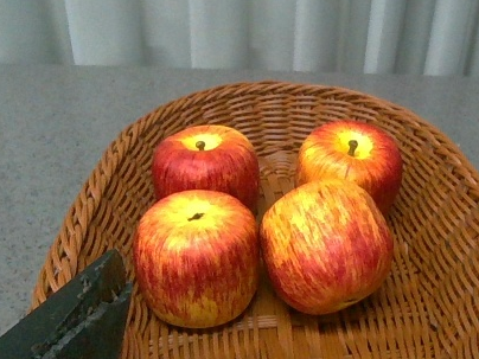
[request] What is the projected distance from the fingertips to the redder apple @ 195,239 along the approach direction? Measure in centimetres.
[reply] The redder apple @ 195,239 is 10.1 cm ahead.
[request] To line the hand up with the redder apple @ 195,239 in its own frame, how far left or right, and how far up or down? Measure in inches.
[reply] It's 1.8 in to the left and 3.1 in down in the gripper's frame.
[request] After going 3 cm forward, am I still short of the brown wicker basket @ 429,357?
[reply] yep
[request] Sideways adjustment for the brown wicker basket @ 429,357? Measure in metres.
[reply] That's 0.072 m to the right.
